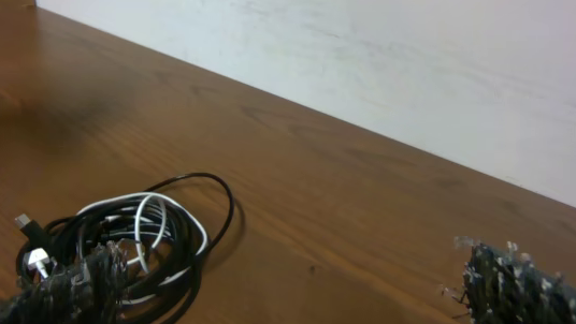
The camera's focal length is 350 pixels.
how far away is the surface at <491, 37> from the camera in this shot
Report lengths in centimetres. 49.2 centimetres
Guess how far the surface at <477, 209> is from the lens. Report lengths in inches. 18.6 inches
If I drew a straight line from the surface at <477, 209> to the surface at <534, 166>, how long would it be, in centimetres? 15.1 centimetres
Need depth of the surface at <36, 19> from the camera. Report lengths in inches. 30.6 inches
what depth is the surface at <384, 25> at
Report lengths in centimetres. 54.6 centimetres
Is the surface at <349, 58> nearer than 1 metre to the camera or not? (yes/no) yes
